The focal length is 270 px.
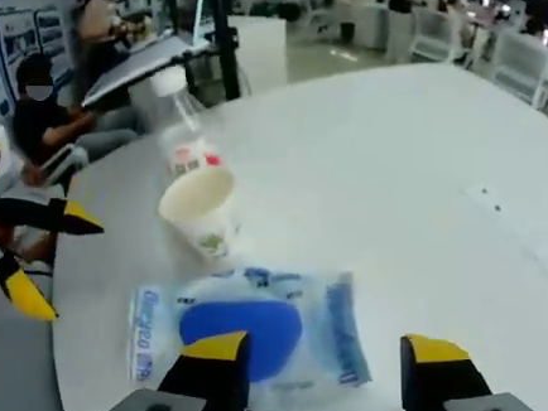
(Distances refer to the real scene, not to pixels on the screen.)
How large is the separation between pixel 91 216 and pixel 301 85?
1.719 feet

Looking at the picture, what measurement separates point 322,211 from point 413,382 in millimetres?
242

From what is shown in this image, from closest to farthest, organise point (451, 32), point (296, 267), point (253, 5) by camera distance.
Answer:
point (296, 267), point (451, 32), point (253, 5)

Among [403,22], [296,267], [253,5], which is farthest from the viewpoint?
[253,5]

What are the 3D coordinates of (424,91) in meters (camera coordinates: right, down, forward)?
(0.351, -0.281, 0.524)

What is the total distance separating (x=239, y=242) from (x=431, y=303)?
0.204 metres

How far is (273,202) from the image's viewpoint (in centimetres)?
32.4

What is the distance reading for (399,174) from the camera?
1.079 ft

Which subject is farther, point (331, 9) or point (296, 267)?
point (331, 9)

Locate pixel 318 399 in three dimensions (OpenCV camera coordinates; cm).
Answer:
(2.7, 14.5, 16.0)

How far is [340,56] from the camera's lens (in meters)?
3.036

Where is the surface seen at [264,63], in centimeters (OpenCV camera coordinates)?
(-10.1, -100.7, 171.5)

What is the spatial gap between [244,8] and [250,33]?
3189mm

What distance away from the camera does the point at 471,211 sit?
10.53 inches

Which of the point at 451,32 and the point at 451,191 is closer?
the point at 451,191

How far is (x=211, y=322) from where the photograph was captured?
0.216m

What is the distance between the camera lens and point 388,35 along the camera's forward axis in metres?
2.634

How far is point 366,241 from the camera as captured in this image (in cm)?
26.5

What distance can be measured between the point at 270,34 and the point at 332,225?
5.885 feet

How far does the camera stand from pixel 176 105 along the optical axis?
0.713 ft

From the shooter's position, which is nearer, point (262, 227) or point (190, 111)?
point (190, 111)

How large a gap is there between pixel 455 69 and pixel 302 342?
933 millimetres

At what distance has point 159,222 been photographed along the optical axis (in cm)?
32.7
